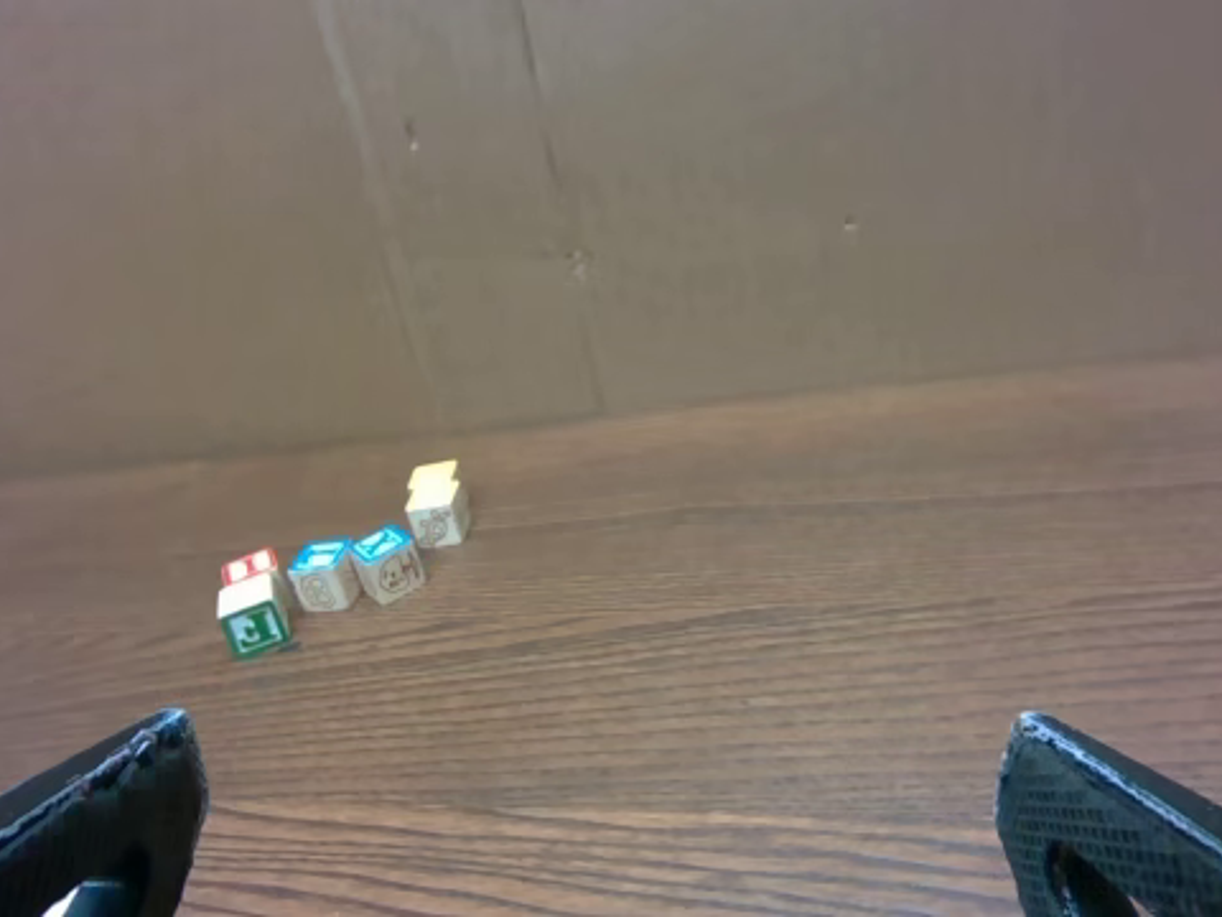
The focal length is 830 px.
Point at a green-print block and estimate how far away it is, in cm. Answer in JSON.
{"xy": [255, 627], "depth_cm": 45.1}
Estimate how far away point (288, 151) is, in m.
0.616
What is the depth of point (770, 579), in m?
0.424
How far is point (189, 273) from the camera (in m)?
0.687
